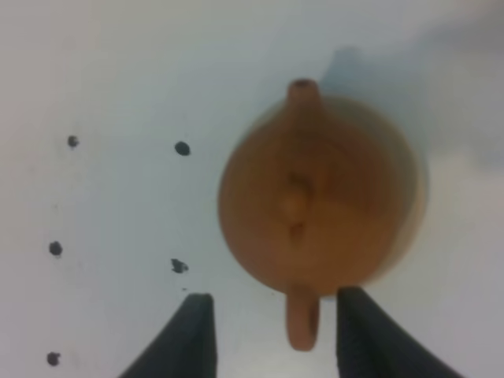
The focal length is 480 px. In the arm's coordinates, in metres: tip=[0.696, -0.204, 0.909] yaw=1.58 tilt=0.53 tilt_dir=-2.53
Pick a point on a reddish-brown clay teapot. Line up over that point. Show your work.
Reddish-brown clay teapot: at (312, 193)
Spot straight below the gripper: (336, 253)
Error right in the picture ≈ -0.003 m
Error up in the picture ≈ 0.031 m
Picture right, in the arm's axes = (cos(yaw), sin(yaw)) = (cos(1.58), sin(1.58)) = (-0.009, 1.000)
Picture up, in the arm's axes = (-sin(yaw), cos(yaw)) = (-1.000, -0.009)
Move = error right × picture right + error up × picture up = -0.003 × (-0.009, 1.000) + 0.031 × (-1.000, -0.009) = (-0.031, -0.003) m
Goal = tip + move = (0.696, -0.204) + (-0.031, -0.003) = (0.665, -0.207) m
Length of the move = √((-0.031)² + (-0.003)²) = 0.031 m
Lined up already (within 0.02 m)? 0.031 ≥ 0.02, so no
